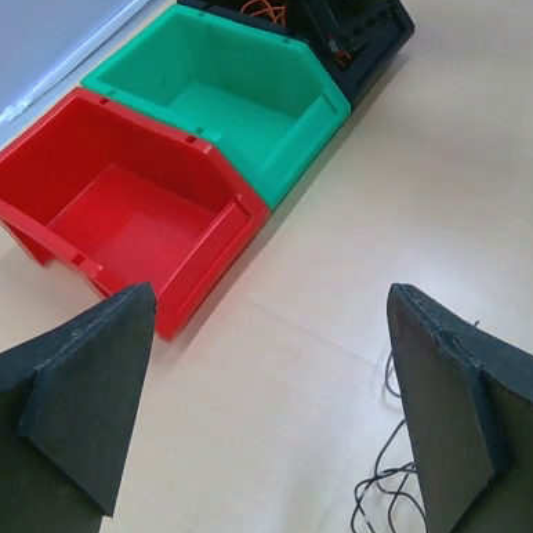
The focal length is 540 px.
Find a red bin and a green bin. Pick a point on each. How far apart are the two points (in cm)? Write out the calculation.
Red bin: pixel (104, 191), depth ≈ 45.8 cm
Green bin: pixel (239, 87), depth ≈ 49.6 cm
Difference in the image plane ≈ 14.8 cm
Depth difference = 49.6 - 45.8 = 3.8 cm
Distance = √(difference in the image plane² + depth difference²) = √(14.8² + 3.8²) = 15.3 cm
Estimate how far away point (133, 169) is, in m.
0.463
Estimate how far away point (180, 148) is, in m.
0.376
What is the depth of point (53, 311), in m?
0.400
